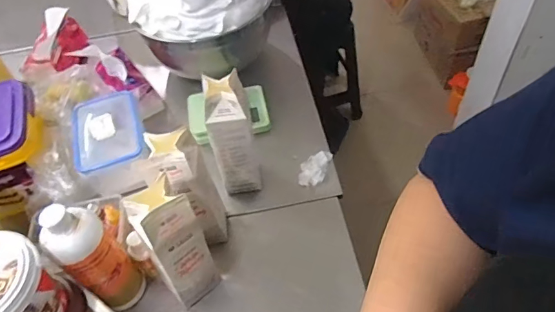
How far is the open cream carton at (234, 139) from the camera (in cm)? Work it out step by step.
Endpoints: (221, 78), (240, 193)
Physical span ~ 21.0 cm
Span in the image = sqrt((240 - 221)**2 + (193 - 78)**2) = 117 px
Focal length ~ 430 px
Distance from the camera = focal length * physical span / span in the image = 430 * 21.0 / 117 = 77.2 cm
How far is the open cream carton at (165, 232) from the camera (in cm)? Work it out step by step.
Endpoints: (146, 188), (207, 293)
Physical span ~ 18.6 cm
Span in the image = sqrt((207 - 146)**2 + (293 - 188)**2) = 121 px
Distance from the camera = focal length * physical span / span in the image = 430 * 18.6 / 121 = 66.1 cm
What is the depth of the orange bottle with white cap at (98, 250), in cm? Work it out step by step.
Endpoints: (44, 207), (138, 301)
Physical span ~ 20.1 cm
Span in the image = sqrt((138 - 44)**2 + (301 - 207)**2) = 133 px
Distance from the camera = focal length * physical span / span in the image = 430 * 20.1 / 133 = 65.0 cm
